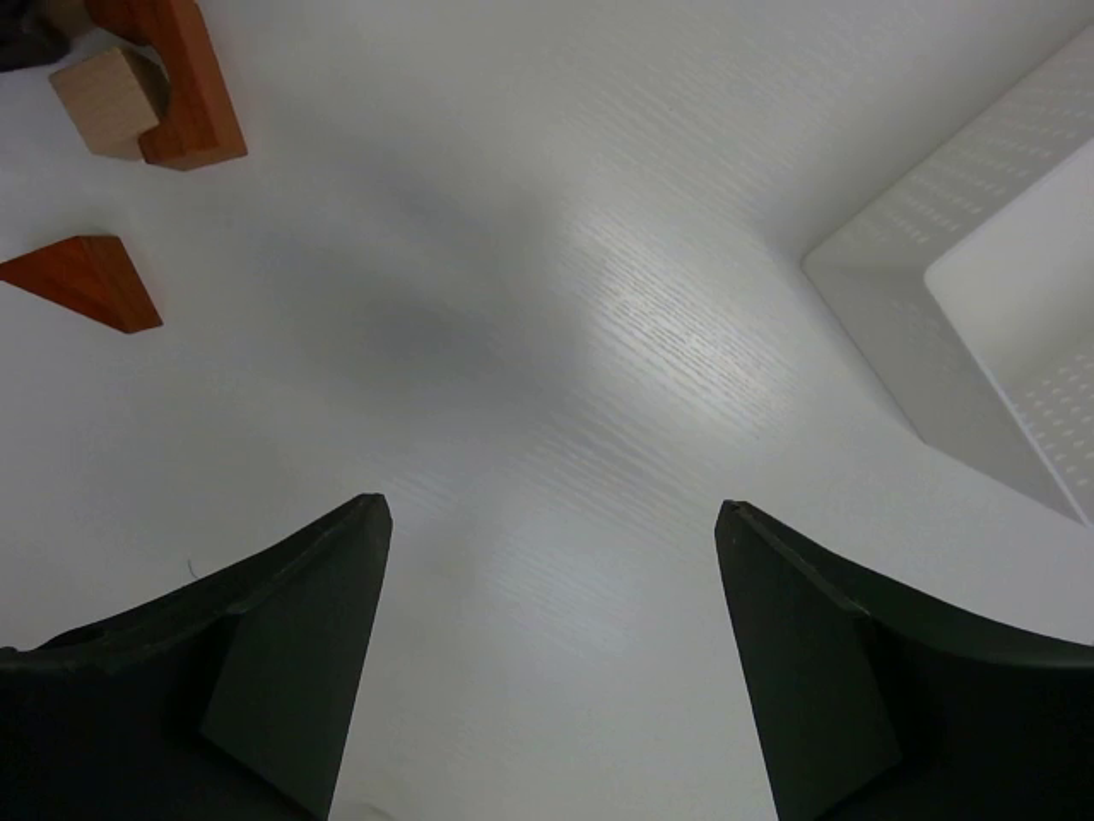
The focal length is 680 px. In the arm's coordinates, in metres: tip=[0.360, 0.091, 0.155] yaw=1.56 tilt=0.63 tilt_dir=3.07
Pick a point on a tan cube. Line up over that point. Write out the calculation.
Tan cube: at (111, 93)
Spot straight below the gripper: (534, 384)
Gap right in the picture ~ -0.157 m
Gap up in the picture ~ 0.118 m
Picture right, in the arm's axes = (cos(yaw), sin(yaw)) = (cos(1.56), sin(1.56)) = (0.011, 1.000)
Picture up, in the arm's axes = (-sin(yaw), cos(yaw)) = (-1.000, 0.011)
Move = gap right * picture right + gap up * picture up = -0.157 * (0.011, 1.000) + 0.118 * (-1.000, 0.011) = (-0.120, -0.156) m
Goal = tip + move = (0.360, 0.091) + (-0.120, -0.156) = (0.240, -0.065) m
Length of the move = sqrt((-0.120)**2 + (-0.156)**2) = 0.197 m
Lined up before the move (within 0.02 m)? 0.197 >= 0.02, so no
